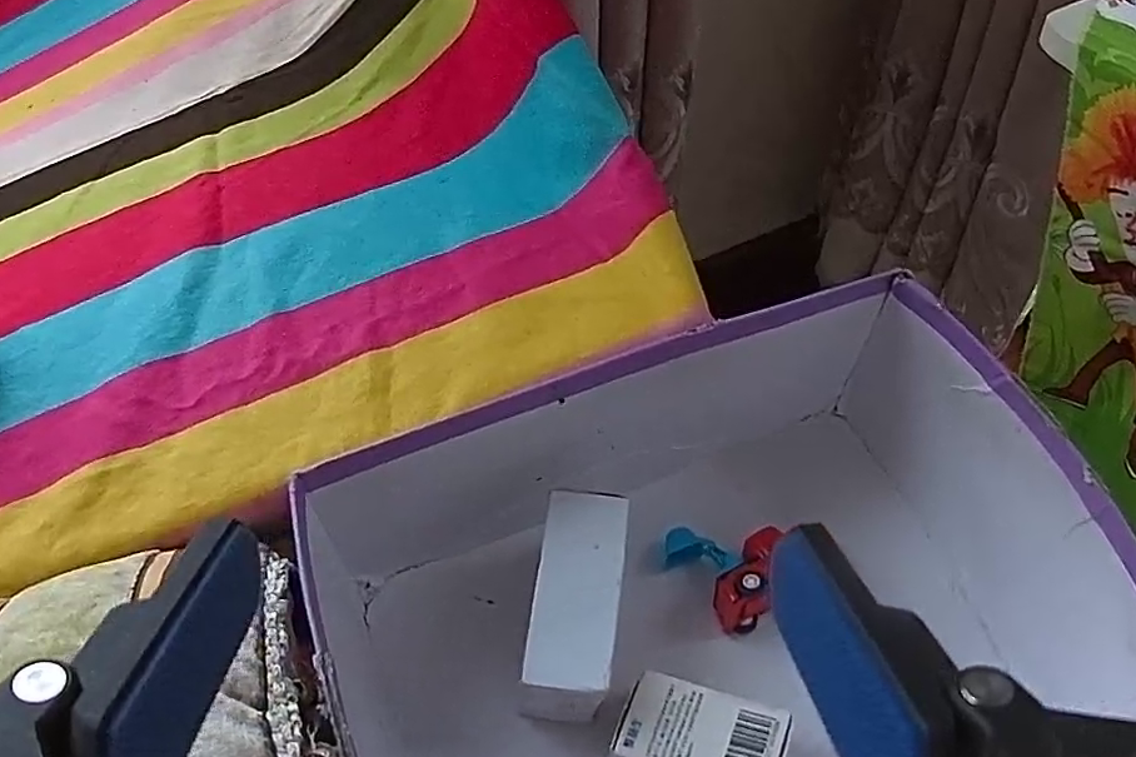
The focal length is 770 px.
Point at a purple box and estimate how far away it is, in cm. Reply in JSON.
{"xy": [1120, 541], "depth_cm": 24.3}
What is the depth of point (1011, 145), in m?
0.700
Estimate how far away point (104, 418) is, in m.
0.299
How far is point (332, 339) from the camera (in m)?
0.328
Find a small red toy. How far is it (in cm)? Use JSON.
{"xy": [745, 584], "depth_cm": 32.3}
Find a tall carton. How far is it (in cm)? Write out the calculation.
Position in the image: (572, 603)
Opposite edges: (532, 598), (619, 611)
Apparent size = √((619 − 532)² + (611 − 598)²) = 88 px
True size ≈ 3.4 cm
Distance = focal length × true size ÷ apparent size = 770 × 3.4 ÷ 88 = 29.8 cm
